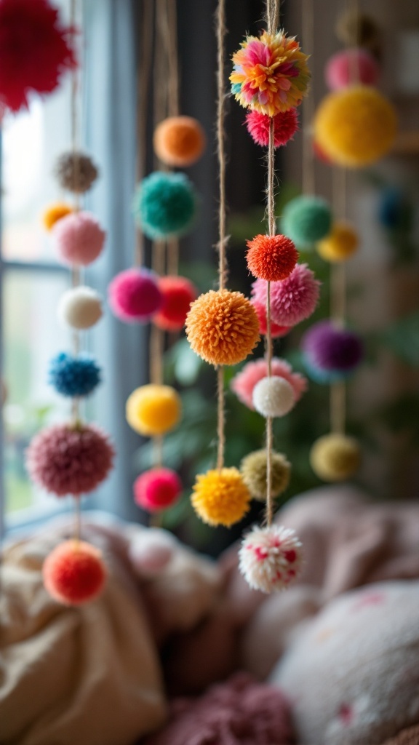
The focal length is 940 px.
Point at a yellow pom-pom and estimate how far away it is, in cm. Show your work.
Location: (355, 126)
Endpoints: (315, 140), (395, 113)
Size in pixels = √((395 − 315)² + (140 − 113)²) = 84 px
Real size ≈ 8.1 cm
Depth = focal length × real size / size in pixels = 940 × 8.1 / 84 = 90.6 cm
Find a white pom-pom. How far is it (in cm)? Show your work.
Location: (270, 558)
Endpoints: (259, 589), (281, 526)
Size in pixels = √((281 − 259)² + (589 − 526)²) = 67 px
Real size ≈ 4.5 cm
Depth = focal length × real size / size in pixels = 940 × 4.5 / 67 = 63.1 cm
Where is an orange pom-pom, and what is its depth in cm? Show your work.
Location: (222, 327)
Endpoints: (212, 289), (232, 364)
Size in pixels = √((232 − 212)² + (364 − 289)²) = 78 px
Real size ≈ 5.0 cm
Depth = focal length × real size / size in pixels = 940 × 5.0 / 78 = 60.3 cm
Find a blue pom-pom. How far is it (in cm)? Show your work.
Location: (166, 205)
Endpoints: (160, 238), (170, 173)
Size in pixels = √((170 − 160)² + (238 − 173)²) = 66 px
Real size ≈ 5.5 cm
Depth = focal length × real size / size in pixels = 940 × 5.5 / 66 = 78.3 cm
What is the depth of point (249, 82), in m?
0.592
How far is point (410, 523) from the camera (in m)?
1.057
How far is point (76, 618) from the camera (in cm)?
87.8
